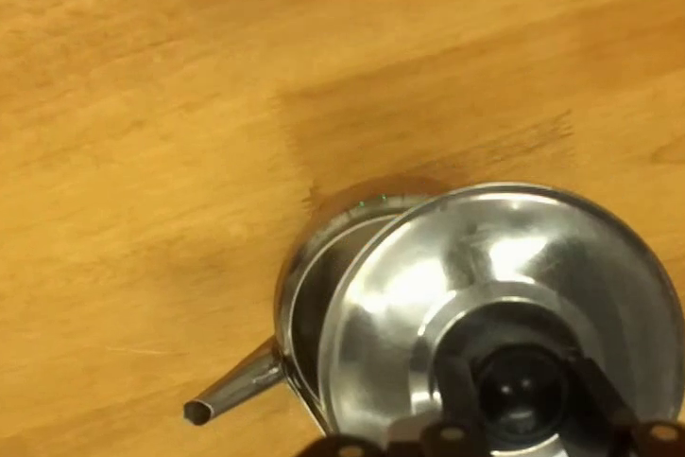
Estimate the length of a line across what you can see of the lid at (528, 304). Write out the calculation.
True size ≈ 9.0 cm
Edges: (324, 322), (674, 292)
Apparent size = √((674 − 324)² + (322 − 292)²) = 351 px
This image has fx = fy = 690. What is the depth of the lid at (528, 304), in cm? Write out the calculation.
Depth = focal length × true size ÷ apparent size = 690 × 9.0 ÷ 351 = 17.7 cm
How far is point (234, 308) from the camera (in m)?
0.355
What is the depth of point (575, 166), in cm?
33.9
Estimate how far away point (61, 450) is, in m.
0.378
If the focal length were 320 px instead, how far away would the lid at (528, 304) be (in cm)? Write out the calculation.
Depth = focal length × true size ÷ apparent size = 320 × 9.0 ÷ 351 = 8.2 cm
